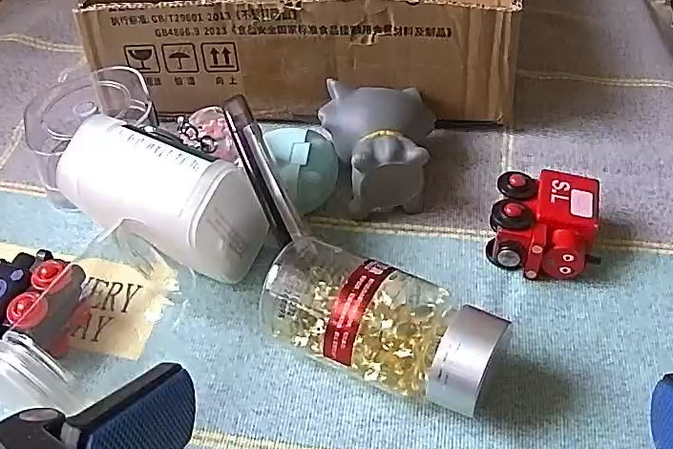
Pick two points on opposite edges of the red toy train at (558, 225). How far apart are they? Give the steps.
True size ≈ 5.0 cm
Endpoints: (489, 220), (598, 229)
Apparent size = sqrt((598 - 489)^2 + (229 - 220)^2) = 109 px
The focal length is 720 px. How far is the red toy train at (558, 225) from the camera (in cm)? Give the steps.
Distance from the camera = focal length * true size / apparent size = 720 * 5.0 / 109 = 33.0 cm
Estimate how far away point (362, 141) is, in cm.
34.2
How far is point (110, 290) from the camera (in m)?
0.31
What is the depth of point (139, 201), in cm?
28.1
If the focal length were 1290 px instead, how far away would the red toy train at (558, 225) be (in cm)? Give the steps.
Distance from the camera = focal length * true size / apparent size = 1290 * 5.0 / 109 = 59.2 cm
